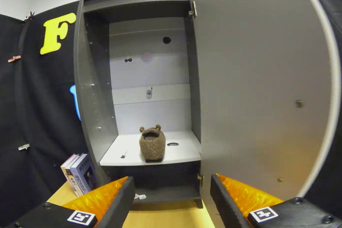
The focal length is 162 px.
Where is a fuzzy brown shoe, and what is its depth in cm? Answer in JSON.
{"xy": [152, 144], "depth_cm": 46.6}
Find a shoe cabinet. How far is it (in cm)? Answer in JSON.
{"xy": [144, 88], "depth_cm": 69.0}
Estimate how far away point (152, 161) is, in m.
0.47
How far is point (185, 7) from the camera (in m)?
0.46
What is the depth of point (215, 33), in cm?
29.4
